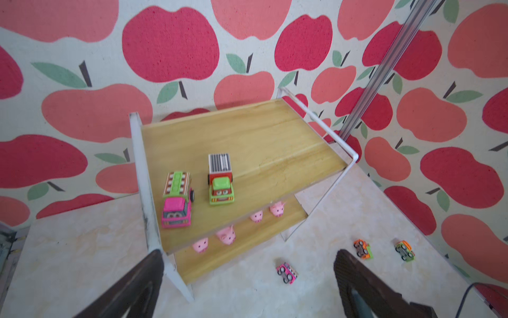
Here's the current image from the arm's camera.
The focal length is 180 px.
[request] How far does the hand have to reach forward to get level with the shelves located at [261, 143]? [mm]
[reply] Approximately 211 millimetres.
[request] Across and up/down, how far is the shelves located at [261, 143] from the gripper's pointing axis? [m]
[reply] It's 0.018 metres to the right and 0.028 metres down in the gripper's frame.
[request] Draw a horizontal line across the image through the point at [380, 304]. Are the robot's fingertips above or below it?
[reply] In the image, the robot's fingertips are above the point at [380, 304].
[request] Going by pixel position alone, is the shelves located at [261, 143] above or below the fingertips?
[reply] The shelves located at [261, 143] appears above the fingertips in the photo.
